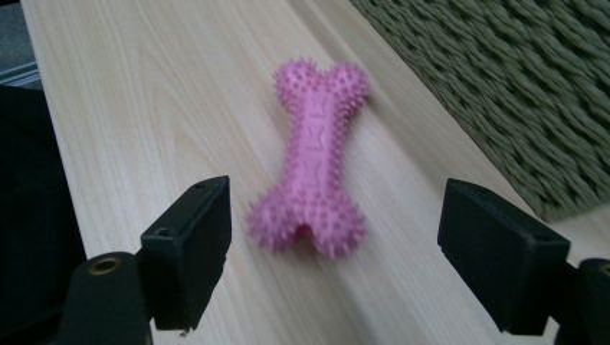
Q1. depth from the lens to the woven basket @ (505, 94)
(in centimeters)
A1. 16.3 cm

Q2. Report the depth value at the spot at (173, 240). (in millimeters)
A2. 64 mm

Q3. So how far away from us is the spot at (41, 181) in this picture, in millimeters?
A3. 248 mm

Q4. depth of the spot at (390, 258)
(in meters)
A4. 0.167 m

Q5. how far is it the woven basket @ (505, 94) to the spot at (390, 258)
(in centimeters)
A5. 10.5 cm

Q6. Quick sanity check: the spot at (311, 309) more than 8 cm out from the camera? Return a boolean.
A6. true

